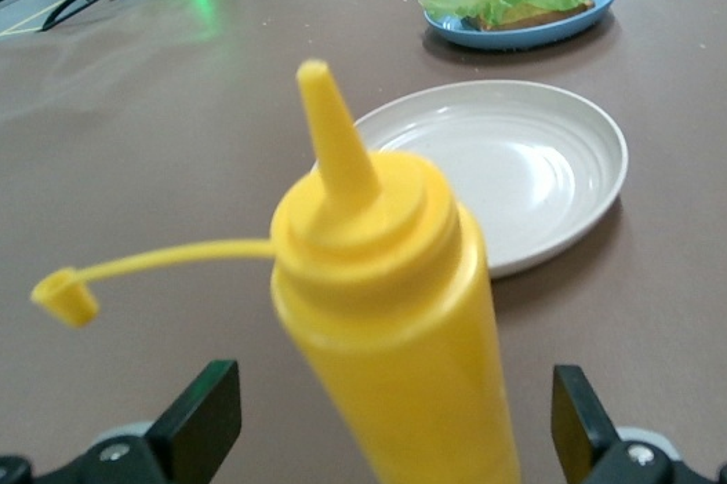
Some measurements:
(1) Would denying that the small cap at pixel x=64, y=295 is to the left of the bottle at pixel x=382, y=286 be a mistake?
Solution: yes
(2) If my eyes are on the bottle at pixel x=382, y=286 and I'm where the camera is, should I glance right or left to spot the small cap at pixel x=64, y=295?
Solution: left
